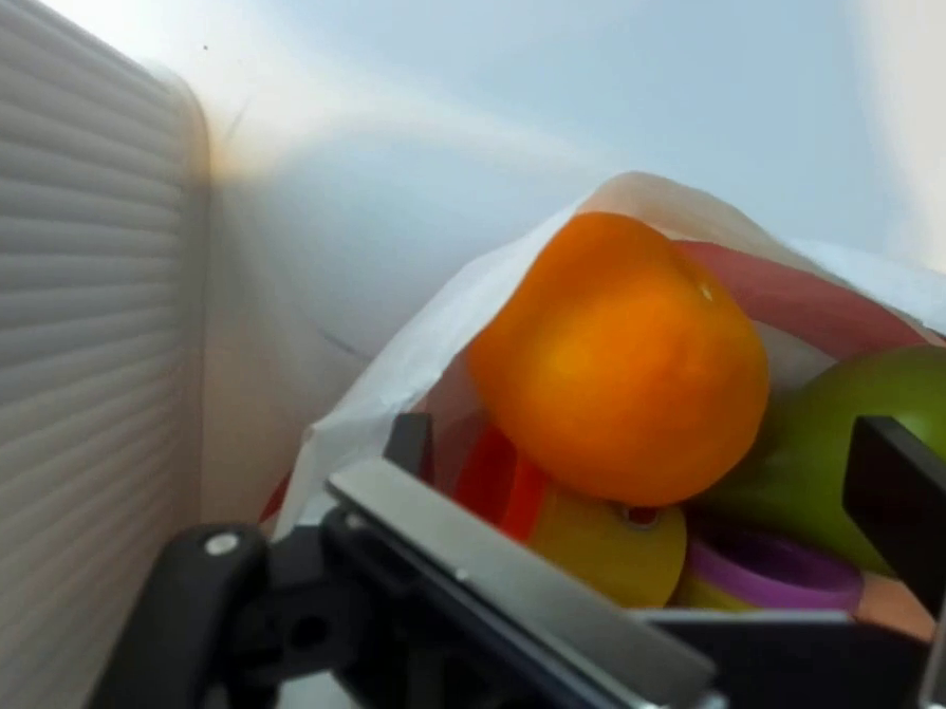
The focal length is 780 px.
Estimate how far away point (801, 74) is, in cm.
24.3
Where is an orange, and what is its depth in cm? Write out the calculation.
Position in the image: (617, 356)
Edges: (518, 286), (739, 458)
Apparent size = √((739 - 518)² + (458 - 286)²) = 280 px
Physical size ≈ 6.5 cm
Distance = focal length · physical size / apparent size = 780 · 6.5 / 280 = 18.1 cm
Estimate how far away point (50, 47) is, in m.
0.144
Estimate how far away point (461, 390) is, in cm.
23.7
